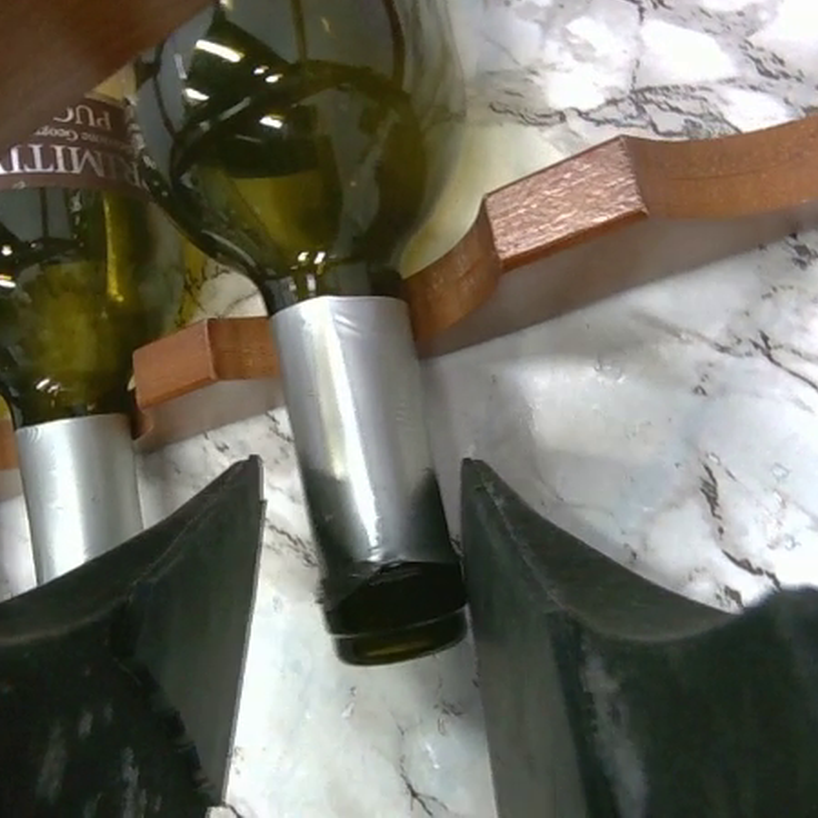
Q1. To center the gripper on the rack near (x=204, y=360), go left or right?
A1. left

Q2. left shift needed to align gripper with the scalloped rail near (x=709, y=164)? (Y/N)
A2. N

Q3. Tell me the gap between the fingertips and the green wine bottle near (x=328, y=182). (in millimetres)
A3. 60

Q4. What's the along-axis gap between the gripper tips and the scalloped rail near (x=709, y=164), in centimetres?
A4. 2.8

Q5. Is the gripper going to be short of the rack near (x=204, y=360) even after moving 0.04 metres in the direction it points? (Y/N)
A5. N

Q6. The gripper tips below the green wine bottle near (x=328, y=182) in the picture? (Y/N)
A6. Y

